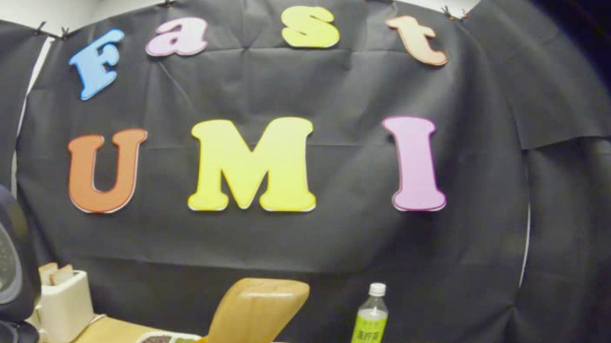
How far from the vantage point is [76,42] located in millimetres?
826

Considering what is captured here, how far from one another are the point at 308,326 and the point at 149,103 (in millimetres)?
936

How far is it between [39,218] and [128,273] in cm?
43.9

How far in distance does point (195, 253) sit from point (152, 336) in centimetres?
29.5

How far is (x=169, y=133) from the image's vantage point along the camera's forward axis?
2.593 feet

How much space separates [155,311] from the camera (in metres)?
0.644

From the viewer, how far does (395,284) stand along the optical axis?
74.4 cm

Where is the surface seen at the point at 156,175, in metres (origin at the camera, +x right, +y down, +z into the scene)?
(-0.435, 0.002, 0.751)

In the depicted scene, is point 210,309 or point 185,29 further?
point 185,29

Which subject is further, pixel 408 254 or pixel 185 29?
pixel 185 29

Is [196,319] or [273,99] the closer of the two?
[196,319]

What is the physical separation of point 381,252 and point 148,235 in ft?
2.255

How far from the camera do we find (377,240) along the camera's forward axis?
30.15 inches

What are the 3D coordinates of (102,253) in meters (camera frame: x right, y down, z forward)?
(-0.614, 0.270, 0.660)

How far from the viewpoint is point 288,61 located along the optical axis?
2.879 feet

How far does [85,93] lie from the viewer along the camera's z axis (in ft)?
2.583

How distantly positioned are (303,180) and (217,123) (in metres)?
0.319

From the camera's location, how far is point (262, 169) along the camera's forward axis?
0.788 m

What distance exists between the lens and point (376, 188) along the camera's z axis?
79.8cm

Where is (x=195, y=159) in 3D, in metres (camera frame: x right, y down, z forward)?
(-0.318, -0.048, 0.779)

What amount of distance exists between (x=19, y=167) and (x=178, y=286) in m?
0.834
